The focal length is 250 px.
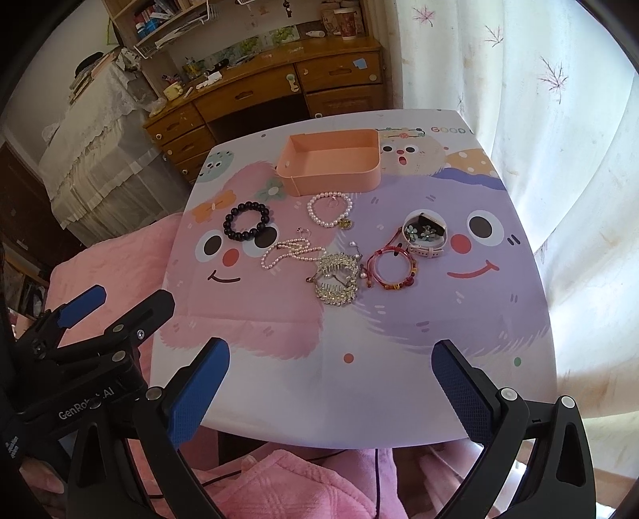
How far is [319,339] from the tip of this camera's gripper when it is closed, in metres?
0.19

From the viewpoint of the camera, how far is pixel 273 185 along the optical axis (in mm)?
440

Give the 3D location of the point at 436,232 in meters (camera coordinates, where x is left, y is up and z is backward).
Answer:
(-0.152, 0.061, -0.329)

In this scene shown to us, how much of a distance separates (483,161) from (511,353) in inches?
13.92

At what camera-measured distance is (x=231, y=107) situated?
84.1cm

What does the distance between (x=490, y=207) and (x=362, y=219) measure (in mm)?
221

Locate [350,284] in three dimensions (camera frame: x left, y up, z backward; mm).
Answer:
(-26, -13, -329)

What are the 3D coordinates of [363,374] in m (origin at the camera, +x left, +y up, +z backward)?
(-0.040, -0.122, -0.283)

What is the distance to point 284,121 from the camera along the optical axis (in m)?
0.99

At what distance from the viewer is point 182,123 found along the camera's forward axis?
2.815ft

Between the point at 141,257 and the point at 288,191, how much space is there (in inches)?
23.55

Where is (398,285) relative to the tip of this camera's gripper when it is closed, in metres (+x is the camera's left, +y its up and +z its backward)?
(-0.087, 0.023, -0.184)

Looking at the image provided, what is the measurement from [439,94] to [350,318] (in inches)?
25.49

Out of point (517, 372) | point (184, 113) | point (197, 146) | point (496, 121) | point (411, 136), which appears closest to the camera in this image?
point (517, 372)

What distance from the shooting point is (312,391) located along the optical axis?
28.6 cm

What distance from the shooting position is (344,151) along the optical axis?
44.0 centimetres

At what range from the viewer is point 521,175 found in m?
0.29

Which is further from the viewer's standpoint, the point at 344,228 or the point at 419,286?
the point at 344,228

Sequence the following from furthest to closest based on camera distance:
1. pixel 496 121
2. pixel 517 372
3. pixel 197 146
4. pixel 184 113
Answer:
pixel 197 146 → pixel 184 113 → pixel 496 121 → pixel 517 372

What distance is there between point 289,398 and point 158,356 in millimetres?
265

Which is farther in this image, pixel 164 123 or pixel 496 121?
pixel 164 123

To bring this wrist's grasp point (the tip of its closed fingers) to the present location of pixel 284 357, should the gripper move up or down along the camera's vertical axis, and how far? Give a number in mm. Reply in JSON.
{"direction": "down", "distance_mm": 74}

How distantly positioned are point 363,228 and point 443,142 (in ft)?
0.91

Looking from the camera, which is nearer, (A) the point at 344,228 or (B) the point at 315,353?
(B) the point at 315,353

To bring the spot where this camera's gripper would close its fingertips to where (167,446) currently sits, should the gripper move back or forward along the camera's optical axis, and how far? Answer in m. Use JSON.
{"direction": "back", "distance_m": 0.085}

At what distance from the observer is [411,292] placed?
1.020 ft

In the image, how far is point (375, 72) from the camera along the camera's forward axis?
0.72m
